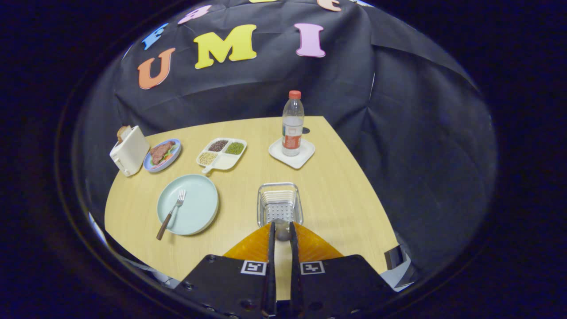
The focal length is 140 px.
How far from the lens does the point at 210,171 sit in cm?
40.4

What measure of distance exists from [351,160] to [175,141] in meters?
0.725

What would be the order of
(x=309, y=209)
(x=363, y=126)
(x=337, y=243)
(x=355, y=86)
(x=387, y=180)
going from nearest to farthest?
(x=337, y=243) < (x=309, y=209) < (x=355, y=86) < (x=387, y=180) < (x=363, y=126)

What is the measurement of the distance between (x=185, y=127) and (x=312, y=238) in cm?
85.2

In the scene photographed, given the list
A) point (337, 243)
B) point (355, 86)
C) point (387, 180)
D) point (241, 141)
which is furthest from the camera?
point (387, 180)

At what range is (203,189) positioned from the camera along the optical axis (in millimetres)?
338

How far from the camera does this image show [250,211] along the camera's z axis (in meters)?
0.309

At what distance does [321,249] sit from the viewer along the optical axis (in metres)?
0.083

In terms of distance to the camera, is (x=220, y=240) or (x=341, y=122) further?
(x=341, y=122)

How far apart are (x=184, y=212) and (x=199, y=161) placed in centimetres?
20.6

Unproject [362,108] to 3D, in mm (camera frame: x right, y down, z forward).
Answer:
(470, -386, 746)

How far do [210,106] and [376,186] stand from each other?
117.5 cm

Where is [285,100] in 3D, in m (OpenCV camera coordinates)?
(-0.014, -0.387, 0.711)

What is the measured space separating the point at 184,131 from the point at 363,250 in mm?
901

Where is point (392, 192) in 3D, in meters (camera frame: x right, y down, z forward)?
(0.636, 0.212, 0.671)

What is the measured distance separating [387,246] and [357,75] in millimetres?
900

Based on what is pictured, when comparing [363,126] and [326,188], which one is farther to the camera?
[363,126]

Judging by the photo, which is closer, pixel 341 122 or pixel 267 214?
pixel 267 214

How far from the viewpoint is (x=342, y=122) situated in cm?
83.9

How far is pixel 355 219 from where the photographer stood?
27.8 centimetres

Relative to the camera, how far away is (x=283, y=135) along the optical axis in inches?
15.81

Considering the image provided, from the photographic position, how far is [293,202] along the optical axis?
11.77 inches

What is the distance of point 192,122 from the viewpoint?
2.275 ft
